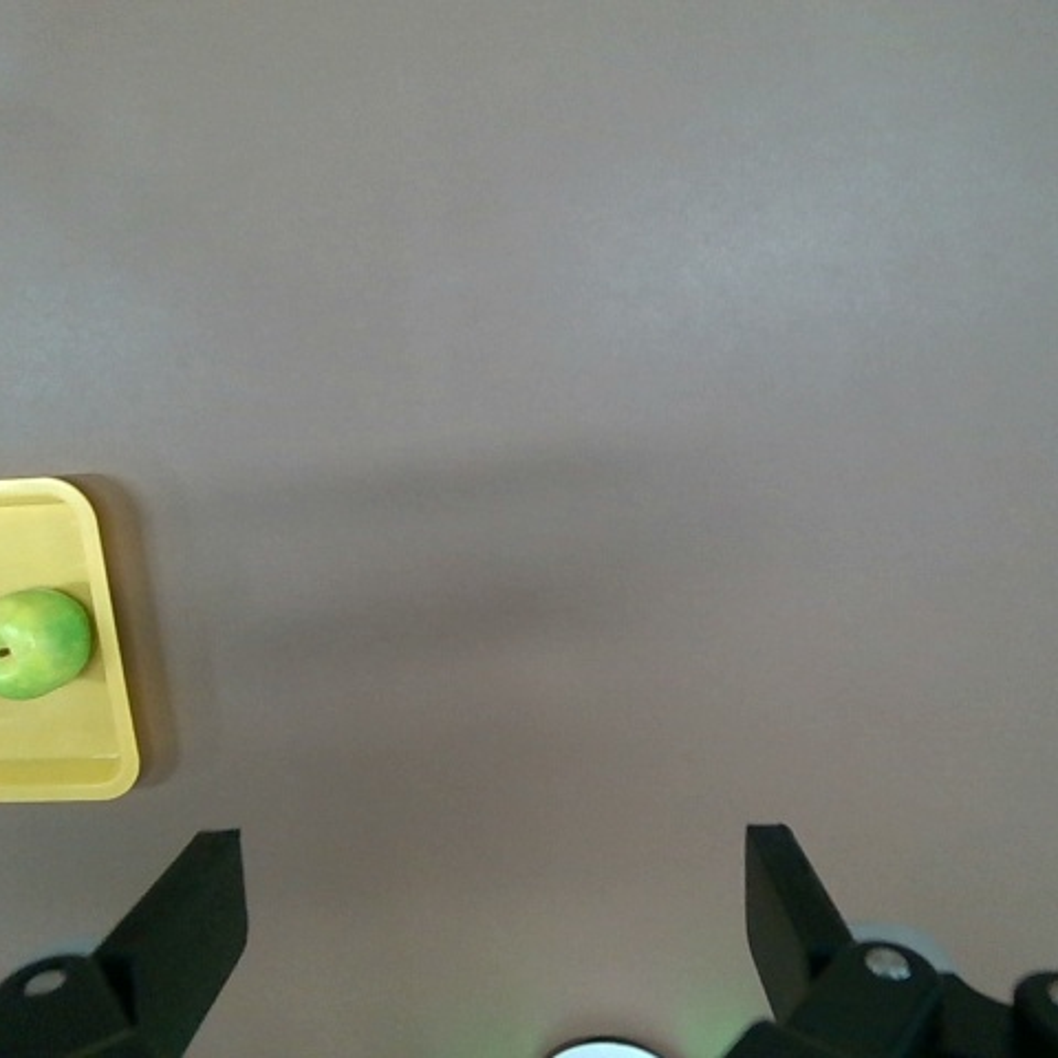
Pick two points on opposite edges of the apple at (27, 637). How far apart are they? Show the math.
True size ≈ 7.7 cm
Edge pixels: (7, 596), (54, 691)
Size in pixels = √((54 − 7)² + (691 − 596)²) = 106 px
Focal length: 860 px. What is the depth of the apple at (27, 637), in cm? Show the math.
Distance from the camera = focal length × true size / size in pixels = 860 × 7.7 / 106 = 62.5 cm
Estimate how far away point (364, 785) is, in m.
0.691
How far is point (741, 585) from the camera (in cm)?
62.9
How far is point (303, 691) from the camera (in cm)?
67.8
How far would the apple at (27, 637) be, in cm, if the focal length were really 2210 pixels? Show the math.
Distance from the camera = focal length × true size / size in pixels = 2210 × 7.7 / 106 = 160.5 cm
